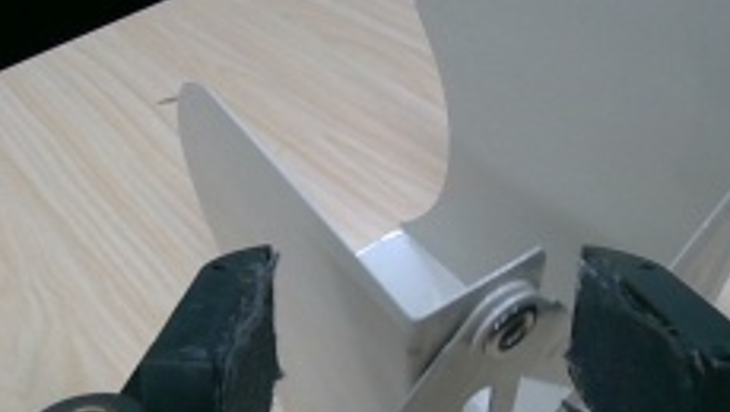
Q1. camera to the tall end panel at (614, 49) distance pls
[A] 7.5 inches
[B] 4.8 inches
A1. [A] 7.5 inches

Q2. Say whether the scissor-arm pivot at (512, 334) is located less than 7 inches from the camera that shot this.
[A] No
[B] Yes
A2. [B] Yes

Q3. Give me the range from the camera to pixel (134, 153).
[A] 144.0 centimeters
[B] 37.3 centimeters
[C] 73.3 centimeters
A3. [B] 37.3 centimeters

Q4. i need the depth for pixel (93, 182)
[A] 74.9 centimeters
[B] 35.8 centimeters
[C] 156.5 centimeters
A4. [B] 35.8 centimeters

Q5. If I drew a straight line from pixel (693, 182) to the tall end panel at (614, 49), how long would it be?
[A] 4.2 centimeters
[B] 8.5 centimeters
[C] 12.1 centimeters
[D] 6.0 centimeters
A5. [A] 4.2 centimeters

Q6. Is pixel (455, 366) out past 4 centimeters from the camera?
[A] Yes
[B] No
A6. [A] Yes

